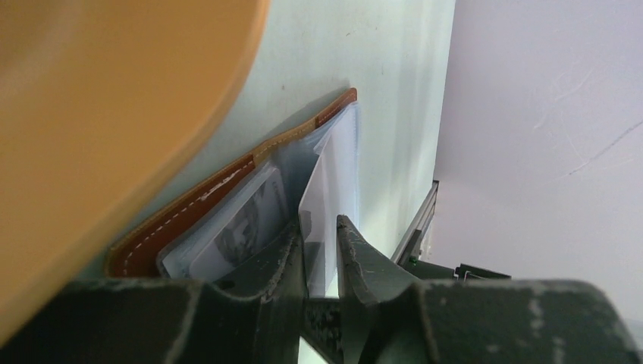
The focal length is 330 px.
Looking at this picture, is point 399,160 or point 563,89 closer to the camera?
point 399,160

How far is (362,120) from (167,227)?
0.158m

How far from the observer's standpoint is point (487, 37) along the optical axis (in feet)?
1.899

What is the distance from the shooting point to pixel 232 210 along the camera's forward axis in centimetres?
10.3

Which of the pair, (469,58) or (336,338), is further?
(469,58)

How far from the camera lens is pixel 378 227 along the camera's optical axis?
1.011 ft

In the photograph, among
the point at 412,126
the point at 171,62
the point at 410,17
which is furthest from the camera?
the point at 412,126

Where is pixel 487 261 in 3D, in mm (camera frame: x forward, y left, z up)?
(698, -353, -167)

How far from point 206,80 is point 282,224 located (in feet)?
0.206

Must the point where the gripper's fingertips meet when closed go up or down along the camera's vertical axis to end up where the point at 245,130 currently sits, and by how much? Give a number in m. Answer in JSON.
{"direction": "up", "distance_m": 0.036}

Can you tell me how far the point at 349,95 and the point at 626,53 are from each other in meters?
0.581

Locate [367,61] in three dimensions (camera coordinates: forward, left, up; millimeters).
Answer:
(211, -29, 79)

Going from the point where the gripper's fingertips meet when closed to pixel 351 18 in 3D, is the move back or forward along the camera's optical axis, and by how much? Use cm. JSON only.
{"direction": "forward", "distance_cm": 2.9}

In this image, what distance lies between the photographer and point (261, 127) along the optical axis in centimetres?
12.2

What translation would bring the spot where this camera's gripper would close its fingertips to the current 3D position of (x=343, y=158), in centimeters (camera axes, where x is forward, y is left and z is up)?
(2.3, -1.2, 3.1)

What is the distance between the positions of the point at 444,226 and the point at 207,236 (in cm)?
69.9

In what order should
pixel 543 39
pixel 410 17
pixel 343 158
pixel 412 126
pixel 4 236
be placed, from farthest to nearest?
pixel 543 39, pixel 412 126, pixel 410 17, pixel 343 158, pixel 4 236

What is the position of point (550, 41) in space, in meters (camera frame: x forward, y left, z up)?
(0.541, -0.382, 0.238)

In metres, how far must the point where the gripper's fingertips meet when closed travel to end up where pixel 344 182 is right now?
0.037

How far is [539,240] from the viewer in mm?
639

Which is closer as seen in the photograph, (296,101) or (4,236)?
(4,236)

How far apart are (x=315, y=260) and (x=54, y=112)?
0.370 feet

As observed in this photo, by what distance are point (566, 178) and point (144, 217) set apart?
2.310 ft

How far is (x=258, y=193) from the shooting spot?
114 mm

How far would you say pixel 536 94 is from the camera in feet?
1.876

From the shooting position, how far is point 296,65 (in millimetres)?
137

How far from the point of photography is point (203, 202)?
0.314 feet
